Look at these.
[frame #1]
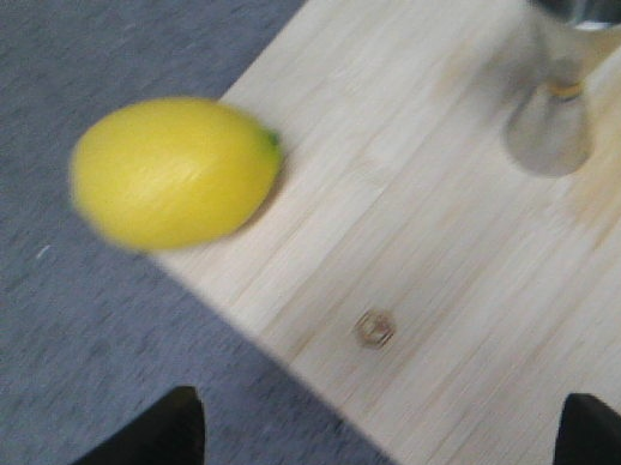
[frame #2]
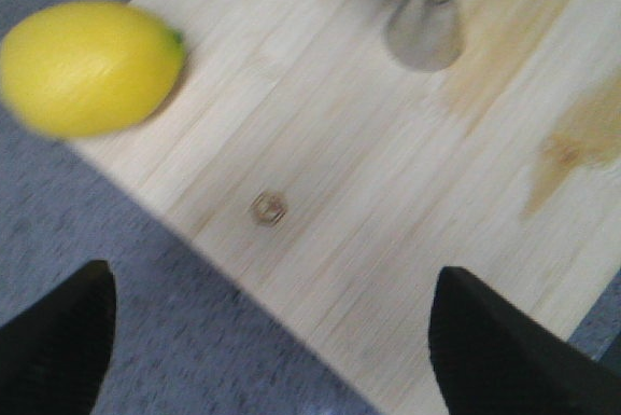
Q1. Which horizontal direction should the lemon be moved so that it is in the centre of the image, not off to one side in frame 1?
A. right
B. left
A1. A

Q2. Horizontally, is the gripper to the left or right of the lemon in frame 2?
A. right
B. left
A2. A

